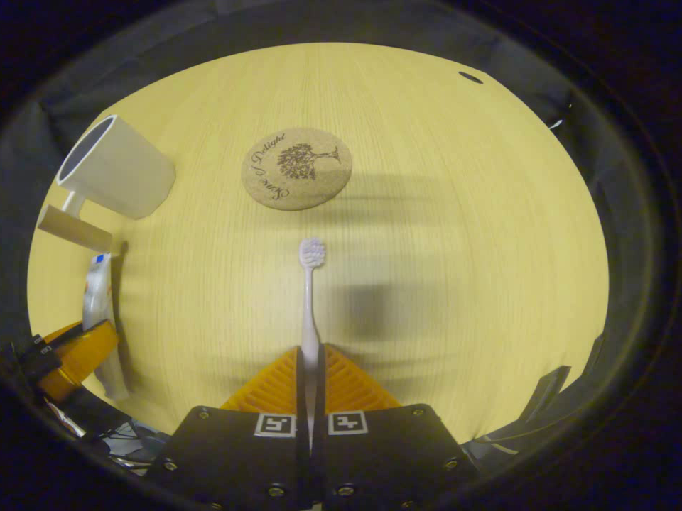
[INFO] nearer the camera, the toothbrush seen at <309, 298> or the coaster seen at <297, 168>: toothbrush
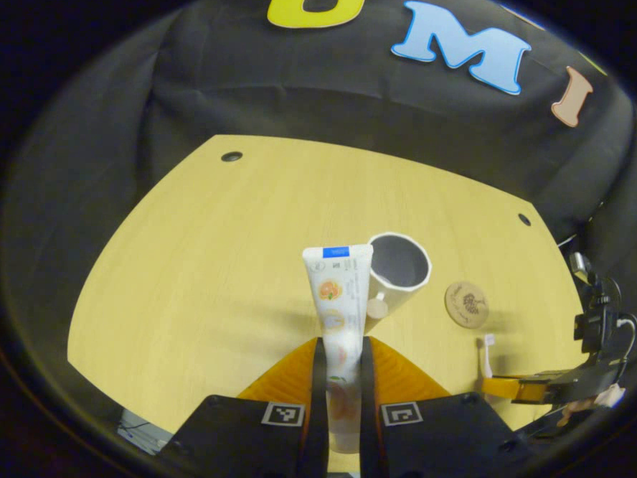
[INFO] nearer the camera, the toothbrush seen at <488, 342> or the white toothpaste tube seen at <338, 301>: white toothpaste tube
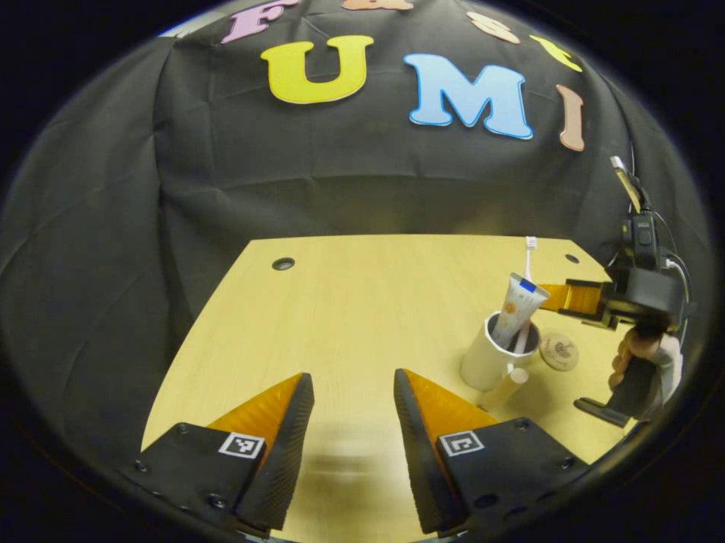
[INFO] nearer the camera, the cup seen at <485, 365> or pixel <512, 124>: cup seen at <485, 365>
